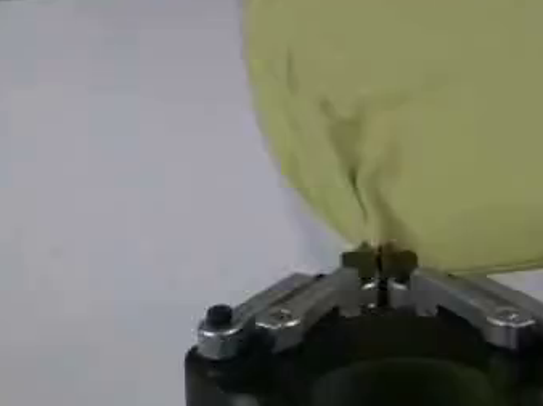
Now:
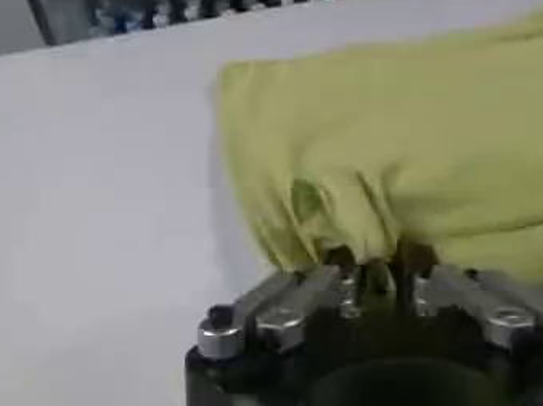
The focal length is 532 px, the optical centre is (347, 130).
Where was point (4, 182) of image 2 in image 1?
[57, 85]
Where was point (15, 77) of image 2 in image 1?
[59, 10]
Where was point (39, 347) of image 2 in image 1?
[95, 189]
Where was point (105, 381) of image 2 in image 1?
[145, 210]
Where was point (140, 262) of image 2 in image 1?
[170, 141]
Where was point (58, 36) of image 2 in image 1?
out of view
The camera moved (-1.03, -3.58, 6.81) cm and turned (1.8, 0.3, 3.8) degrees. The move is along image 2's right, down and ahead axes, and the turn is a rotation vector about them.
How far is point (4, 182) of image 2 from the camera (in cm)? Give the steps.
In image 1: (57, 85)
Lens distortion: small
With the camera's turn undone = (57, 85) rotated by (-1.8, -0.3, -3.8) degrees = (52, 121)
Disparity in y = 121 - 182 = -61 px
Pixels from centre = 121 - 130 = -9 px
Depth = (focal length * move down - pixels from centre * move ahead) / disparity = (532 * (-3.58) - (-9) * 6.81) / (-61) = (-1904.56 - (-61.29)) / (-61) = -1843.27 / (-61) = 30.2 cm
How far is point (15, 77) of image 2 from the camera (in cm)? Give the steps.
In image 1: (59, 10)
Lens distortion: small
With the camera's turn undone = (59, 10) rotated by (-1.8, -0.3, -3.8) degrees = (50, 46)
Disparity in x = 50 - 15 = 35 px
Pixels from centre = 50 - 347 = -297 px
Depth = (focal length * move right - pixels from centre * move ahead) / disparity = (532 * (-1.03) - (-297) * 6.81) / 35 = (-547.96 - (-2022.57)) / 35 = 1474.61 / 35 = 42.1 cm
